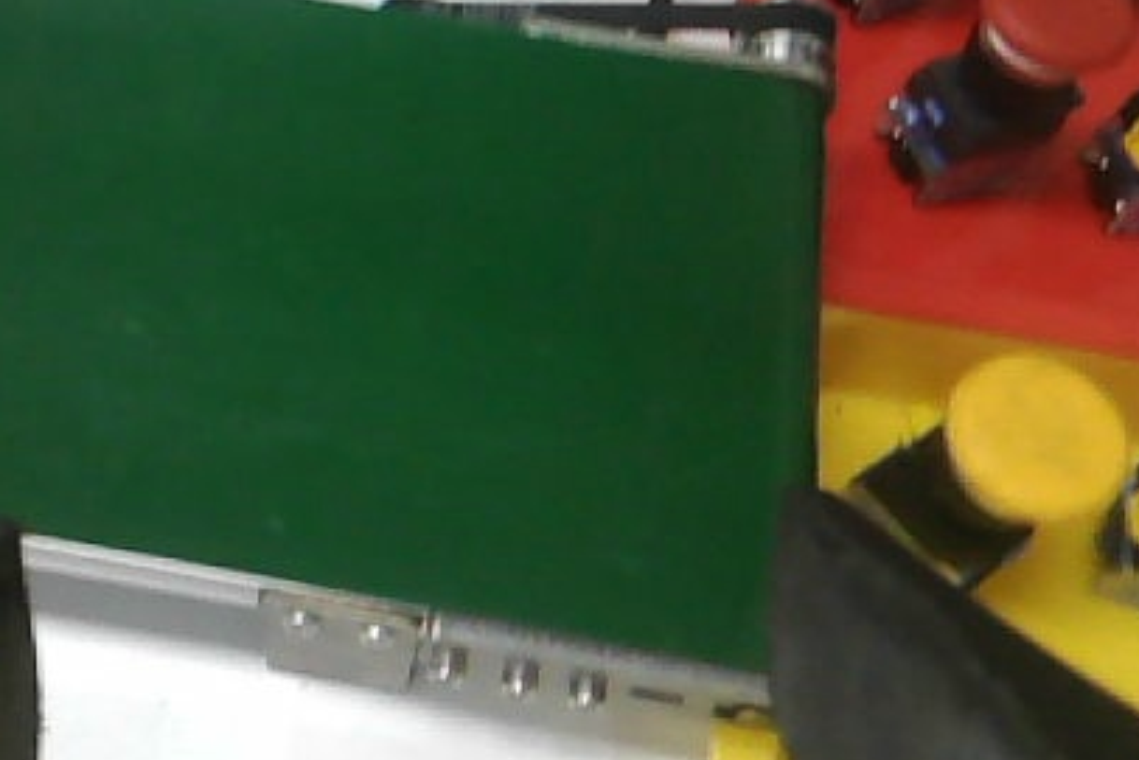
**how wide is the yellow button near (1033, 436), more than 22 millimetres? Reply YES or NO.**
YES.

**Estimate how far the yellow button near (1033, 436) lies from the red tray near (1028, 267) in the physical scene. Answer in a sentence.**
The distance separating the red tray near (1028, 267) and the yellow button near (1033, 436) is roughly 117 millimetres.

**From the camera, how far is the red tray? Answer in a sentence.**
The range from the camera to the red tray is 390 millimetres.

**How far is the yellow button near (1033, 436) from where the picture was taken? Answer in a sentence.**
In this image, the depth of the yellow button near (1033, 436) is roughly 288 millimetres.

